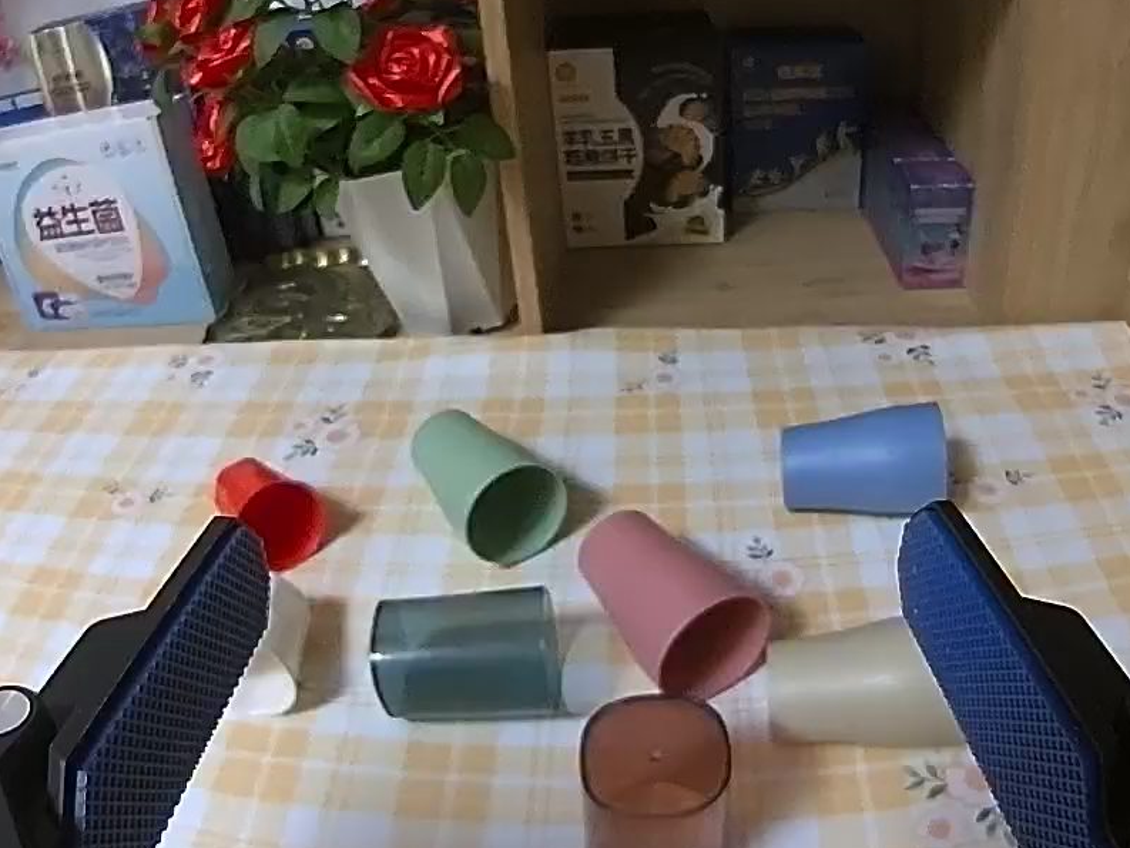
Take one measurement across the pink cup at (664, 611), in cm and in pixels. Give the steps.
Real size ≈ 6.7 cm
Edges: (633, 661), (703, 551)
Apparent size = sqrt((703 - 633)^2 + (661 - 551)^2) = 130 px
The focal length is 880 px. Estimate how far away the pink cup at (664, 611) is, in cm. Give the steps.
Depth = focal length * real size / apparent size = 880 * 6.7 / 130 = 45.4 cm
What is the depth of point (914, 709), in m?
0.362
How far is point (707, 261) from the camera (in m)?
0.897
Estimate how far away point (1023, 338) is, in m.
0.692
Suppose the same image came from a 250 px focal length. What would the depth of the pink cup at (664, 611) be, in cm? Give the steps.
Depth = focal length * real size / apparent size = 250 * 6.7 / 130 = 12.9 cm
